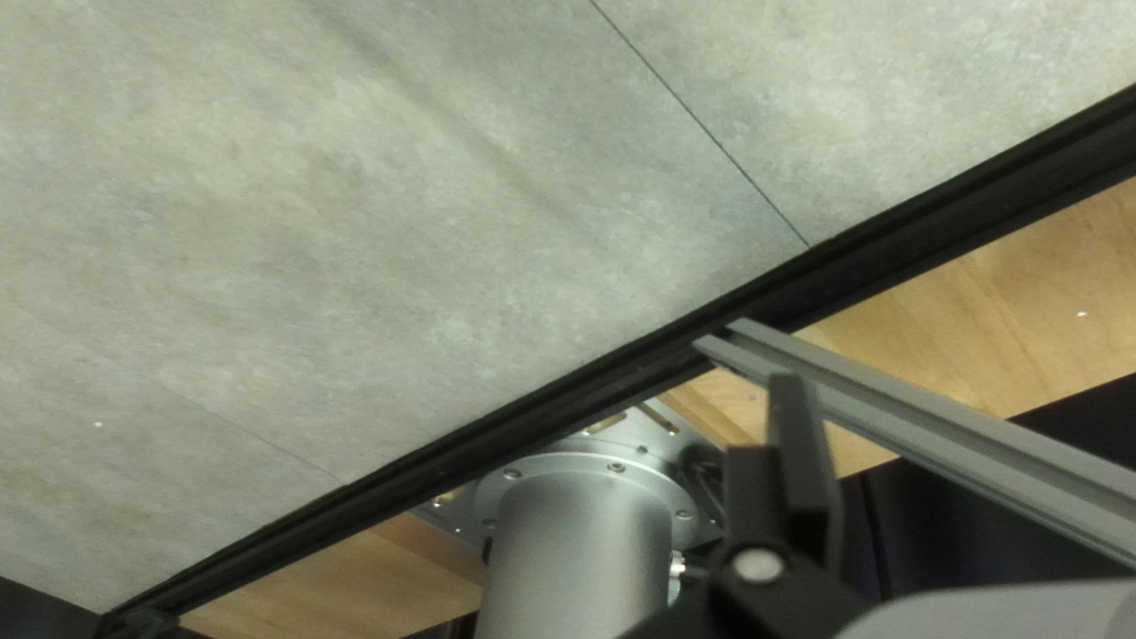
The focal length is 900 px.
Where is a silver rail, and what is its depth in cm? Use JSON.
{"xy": [971, 446], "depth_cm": 26.6}
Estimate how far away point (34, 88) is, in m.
0.313
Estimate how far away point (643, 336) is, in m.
0.398
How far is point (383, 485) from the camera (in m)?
0.485
